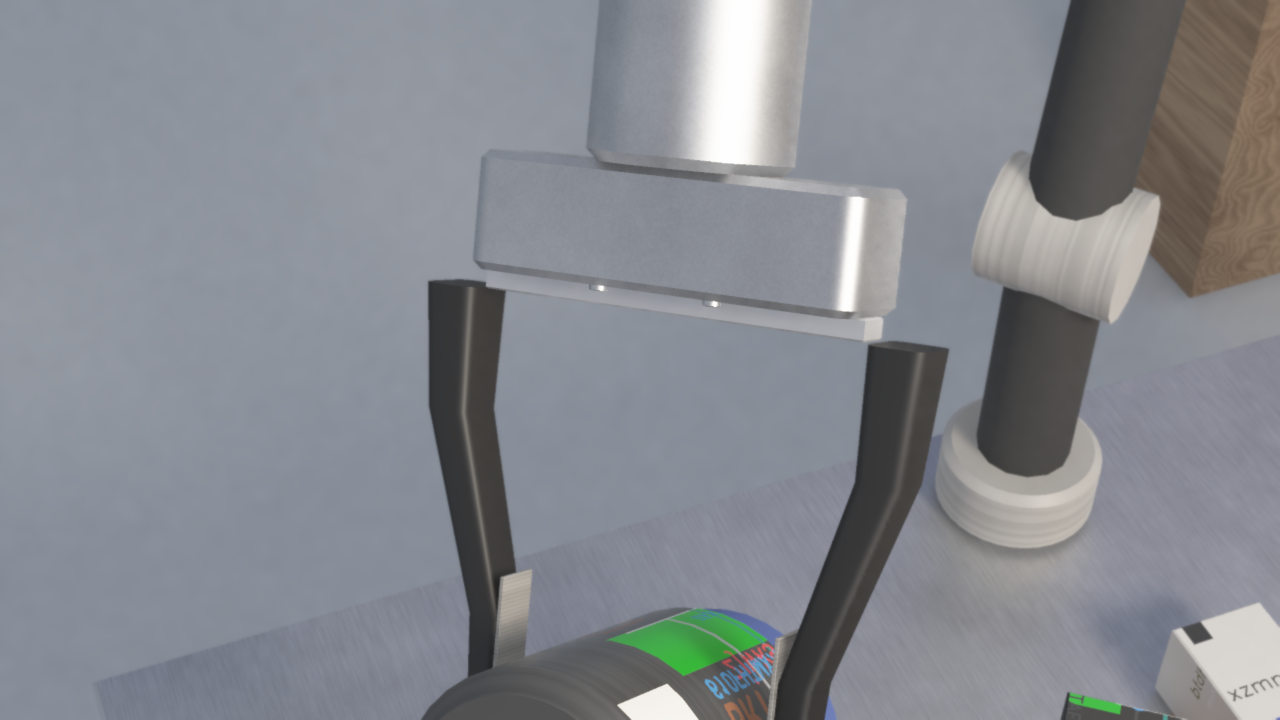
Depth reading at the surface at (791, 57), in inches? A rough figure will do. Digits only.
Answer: 21
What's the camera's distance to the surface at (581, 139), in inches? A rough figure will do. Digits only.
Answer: 94
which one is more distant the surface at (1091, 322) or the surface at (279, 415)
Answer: surface at (279, 415)
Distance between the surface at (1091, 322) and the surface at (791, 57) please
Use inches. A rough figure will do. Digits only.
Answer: 15
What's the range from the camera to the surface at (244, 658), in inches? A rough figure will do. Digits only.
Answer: 35
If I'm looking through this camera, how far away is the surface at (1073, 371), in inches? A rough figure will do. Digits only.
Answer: 35
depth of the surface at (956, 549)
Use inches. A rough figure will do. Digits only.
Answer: 37
